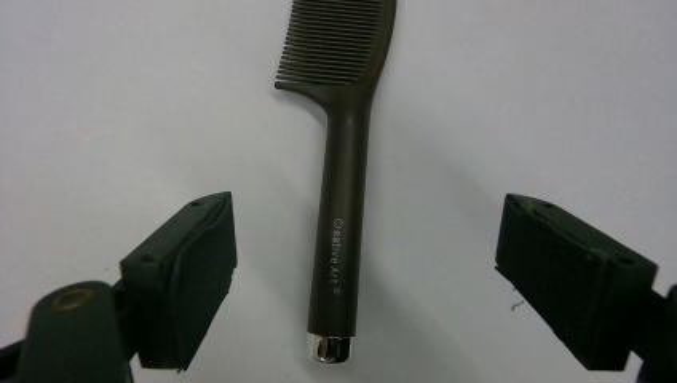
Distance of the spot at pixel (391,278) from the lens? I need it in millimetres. Roughly 155 millimetres.
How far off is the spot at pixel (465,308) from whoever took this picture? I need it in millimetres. That's 156 millimetres.
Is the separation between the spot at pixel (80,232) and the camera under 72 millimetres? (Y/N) N.
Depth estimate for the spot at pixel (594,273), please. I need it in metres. That's 0.067 metres.
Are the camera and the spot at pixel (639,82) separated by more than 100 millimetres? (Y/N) Y.
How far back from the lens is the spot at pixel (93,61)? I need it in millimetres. Maybe 156 millimetres.
